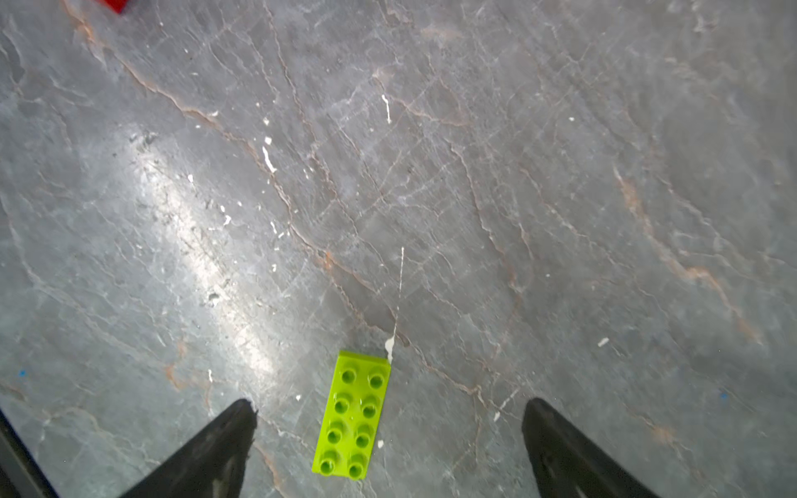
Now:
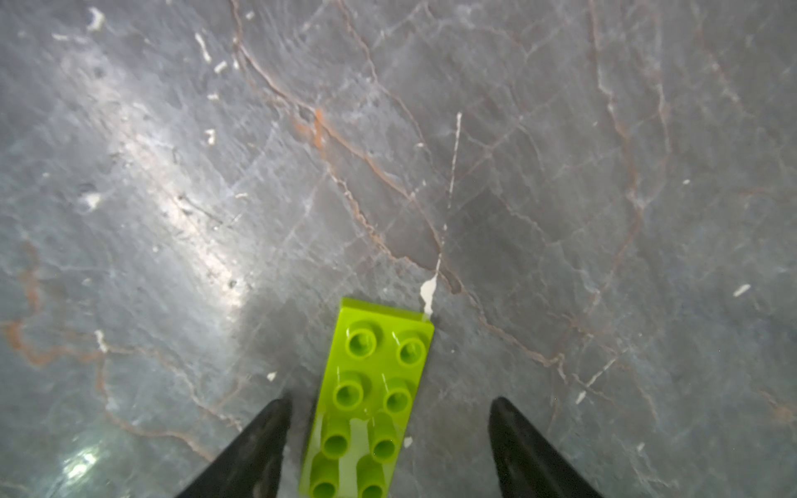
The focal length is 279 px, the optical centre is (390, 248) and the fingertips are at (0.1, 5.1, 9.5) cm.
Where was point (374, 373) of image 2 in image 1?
[355, 394]
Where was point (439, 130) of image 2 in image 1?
[392, 257]
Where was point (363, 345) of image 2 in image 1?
[350, 377]
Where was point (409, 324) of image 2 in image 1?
[376, 365]
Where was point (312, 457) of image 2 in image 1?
[320, 446]
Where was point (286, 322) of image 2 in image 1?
[308, 364]
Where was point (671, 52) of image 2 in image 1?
[524, 206]
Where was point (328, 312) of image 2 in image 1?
[331, 358]
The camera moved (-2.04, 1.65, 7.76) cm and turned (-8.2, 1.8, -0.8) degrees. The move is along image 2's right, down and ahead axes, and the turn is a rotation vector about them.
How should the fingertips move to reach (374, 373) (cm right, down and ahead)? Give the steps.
In image 1: (355, 394)
Lens distortion: small
Corrected for the turn = (355, 394) rotated by (8.2, -1.8, 0.8) degrees = (347, 346)
Parallax in x = 347 − 374 = -27 px
Pixels from centre = 347 − 390 = -43 px
Depth = (focal length × move right − pixels from centre × move ahead) / parallax = (279 × (-2.04) − (-43) × 7.76) / (-27) = (-569.16 − (-333.68)) / (-27) = -235.48 / (-27) = 8.7 cm
Right of the camera ≈ -0.5 cm
Down from the camera ≈ 3.7 cm
From the fingertips = (right, down, depth) − fingertips = (-0.5, 3.7, 8.7) − (0.1, 5.1, 9.5) = (-0.6, -1.4, -0.8) cm
Would the fingertips close on that exact spot? maybe
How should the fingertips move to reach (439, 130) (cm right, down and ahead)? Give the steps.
In image 1: (392, 257)
Lens distortion: small, but non-square pixels can throw off triangulation
Estimated depth ≈ 9.1 cm
Right of the camera ≈ 1.6 cm
Down from the camera ≈ -3.6 cm
From the fingertips = (right, down, depth) − fingertips = (1.6, -3.6, 9.1) − (0.1, 5.1, 9.5) = (1.5, -8.7, -0.4) cm
Would the fingertips close on that exact spot? no
